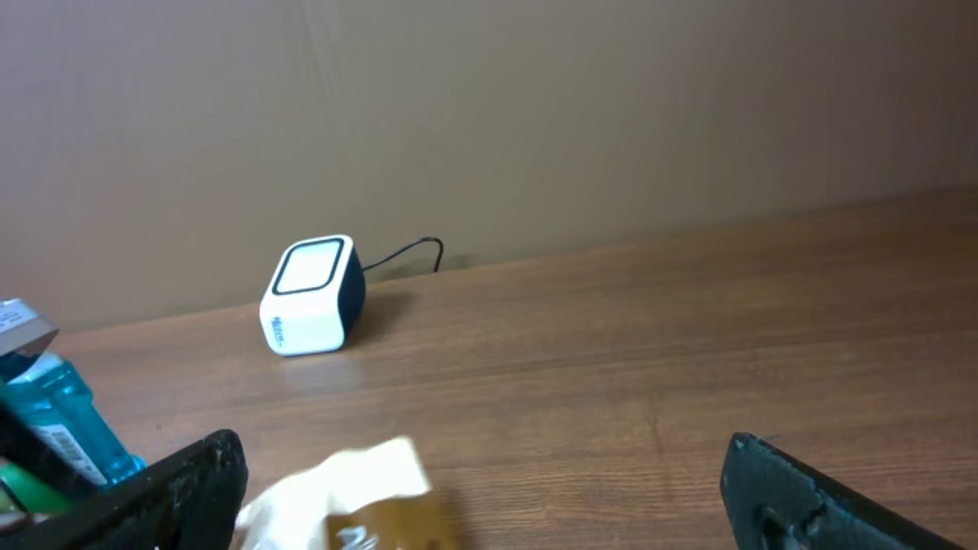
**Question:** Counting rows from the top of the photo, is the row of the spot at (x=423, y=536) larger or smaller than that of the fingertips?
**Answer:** larger

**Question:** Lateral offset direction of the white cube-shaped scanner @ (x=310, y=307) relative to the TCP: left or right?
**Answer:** left

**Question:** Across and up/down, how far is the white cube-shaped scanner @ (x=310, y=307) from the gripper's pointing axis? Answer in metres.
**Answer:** 0.178 m left, 0.168 m down

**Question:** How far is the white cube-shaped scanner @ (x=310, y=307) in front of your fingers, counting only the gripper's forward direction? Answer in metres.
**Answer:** 0.369 m

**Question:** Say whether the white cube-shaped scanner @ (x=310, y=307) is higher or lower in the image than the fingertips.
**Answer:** higher

